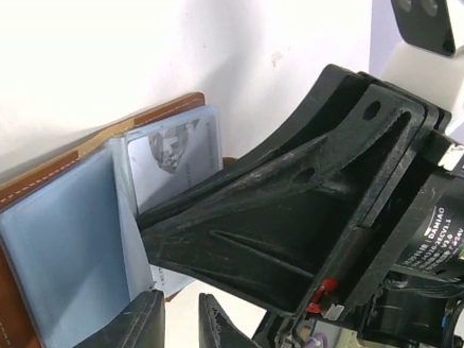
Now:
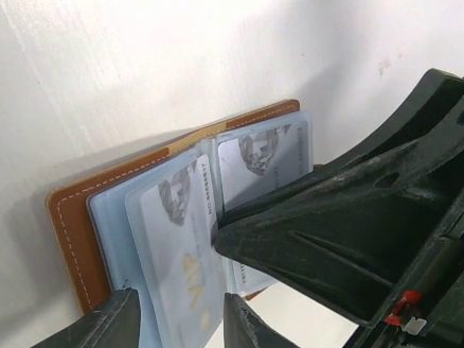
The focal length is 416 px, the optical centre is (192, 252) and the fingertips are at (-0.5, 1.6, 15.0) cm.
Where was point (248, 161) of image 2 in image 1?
[159, 159]
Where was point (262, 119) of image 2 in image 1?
[169, 114]
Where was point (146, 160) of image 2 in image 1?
[55, 167]
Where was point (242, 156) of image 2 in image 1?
[152, 154]
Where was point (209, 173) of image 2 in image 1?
[120, 174]
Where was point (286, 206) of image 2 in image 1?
[205, 206]
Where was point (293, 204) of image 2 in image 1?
[213, 203]
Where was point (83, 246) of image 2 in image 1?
out of view
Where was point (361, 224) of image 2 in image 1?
[281, 221]
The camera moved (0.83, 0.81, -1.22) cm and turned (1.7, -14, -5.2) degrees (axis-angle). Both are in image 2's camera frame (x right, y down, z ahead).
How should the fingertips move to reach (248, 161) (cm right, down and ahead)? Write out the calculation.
Same point in image 1: (159, 159)
Lens distortion: small
Corrected for the turn = (159, 159) rotated by (-1.7, 14, 5.2) degrees = (269, 173)
Parallax in x = 269 - 248 = 21 px
Pixels from centre = 269 - 192 = 77 px
Depth = (focal length × move right - pixels from centre × move ahead) / parallax = (416 × 0.83 - 77 × (-1.22)) / 21 = (345.28 - (-93.94)) / 21 = 439.22 / 21 = 20.9 cm
Right of the camera = (x - centre x) × depth / focal length = (248 - 192) × 20.9 / 416 = 2.8 cm
Down from the camera = (y - centre y) × depth / focal length = (161 - 252) × 20.9 / 416 = -4.6 cm
From the fingertips = (right, down, depth) - fingertips = (2.8, -4.6, 20.9) - (-0.5, 1.6, 15.0) = (3.3, -6.2, 5.9) cm
Would the fingertips close on that exact spot? no
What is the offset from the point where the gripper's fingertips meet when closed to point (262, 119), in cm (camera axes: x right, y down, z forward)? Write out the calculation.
Same point in image 1: (169, 114)
Lens distortion: small
Corrected for the turn = (169, 114) rotated by (-1.7, 14, 5.2) degrees = (284, 128)
Parallax in x = 284 - 262 = 22 px
Pixels from centre = 284 - 192 = 92 px
Depth = (focal length × move right - pixels from centre × move ahead) / parallax = (416 × 0.83 - 92 × (-1.22)) / 22 = (345.28 - (-112.24)) / 22 = 457.52 / 22 = 20.8 cm
Right of the camera = (x - centre x) × depth / focal length = (262 - 192) × 20.8 / 416 = 3.5 cm
Down from the camera = (y - centre y) × depth / focal length = (119 - 252) × 20.8 / 416 = -6.7 cm
From the fingertips = (right, down, depth) - fingertips = (3.5, -6.7, 20.8) - (-0.5, 1.6, 15.0) = (4.0, -8.3, 5.8) cm
Would the fingertips close on that exact spot? no
